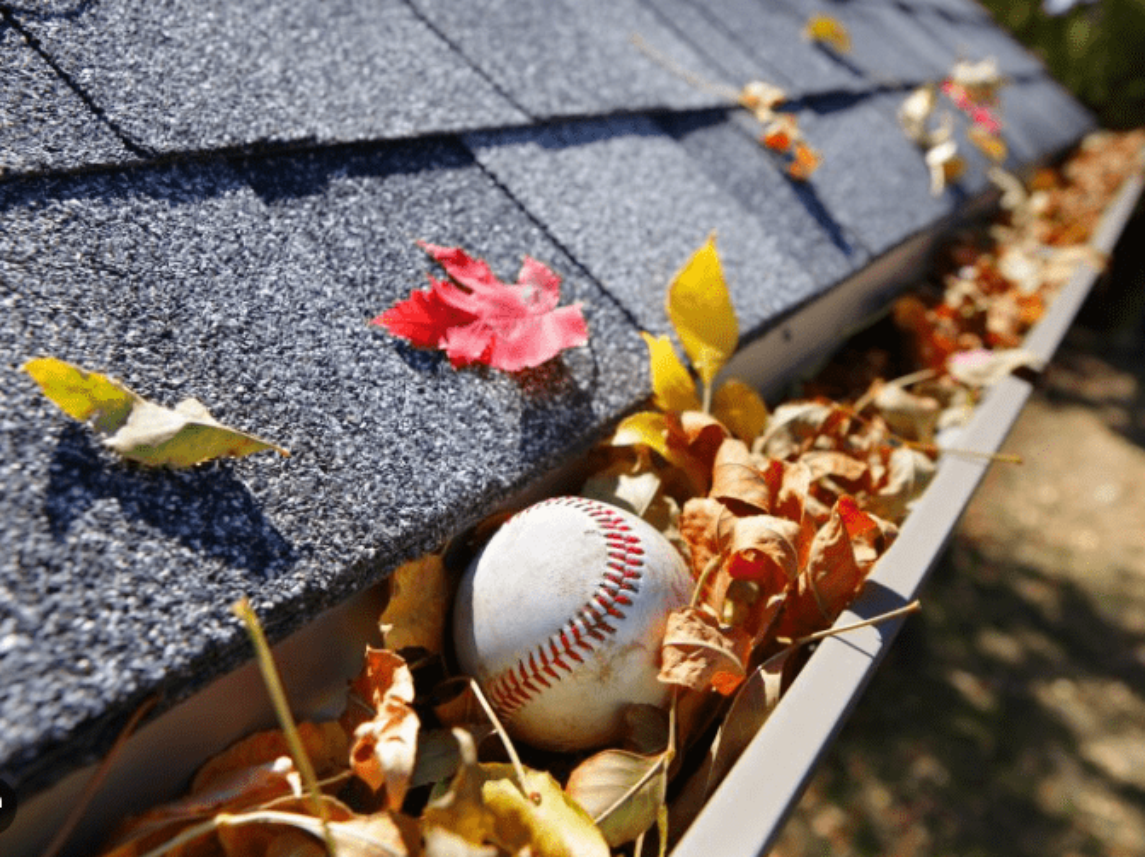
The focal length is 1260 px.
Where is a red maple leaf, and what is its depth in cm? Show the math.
Position in the image: (488, 314)
Edges: (373, 319), (586, 326)
Size in the image = √((586 − 373)² + (326 − 319)²) = 213 px
Actual size ≈ 7.2 cm
Distance = focal length × actual size / size in the image = 1260 × 7.2 / 213 = 42.6 cm
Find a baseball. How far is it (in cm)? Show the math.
Position in the image: (569, 621)
Edges: (530, 743), (605, 505)
Size in the image = √((605 − 530)² + (743 − 505)²) = 250 px
Actual size ≈ 7.5 cm
Distance = focal length × actual size / size in the image = 1260 × 7.5 / 250 = 37.8 cm
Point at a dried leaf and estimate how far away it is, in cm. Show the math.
Position in the image: (140, 419)
Edges: (24, 368), (287, 454)
Size in the image = √((287 − 24)² + (454 − 368)²) = 277 px
Actual size ≈ 7.1 cm
Distance = focal length × actual size / size in the image = 1260 × 7.1 / 277 = 32.3 cm
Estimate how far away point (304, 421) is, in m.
0.36
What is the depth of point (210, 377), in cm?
35.6
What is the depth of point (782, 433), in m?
0.49
